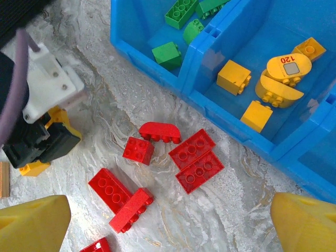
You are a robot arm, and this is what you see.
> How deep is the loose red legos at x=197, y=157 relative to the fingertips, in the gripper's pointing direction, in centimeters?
Still 17.8 centimeters.
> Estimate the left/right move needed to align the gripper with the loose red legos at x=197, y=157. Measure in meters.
Approximately 0.040 meters right.
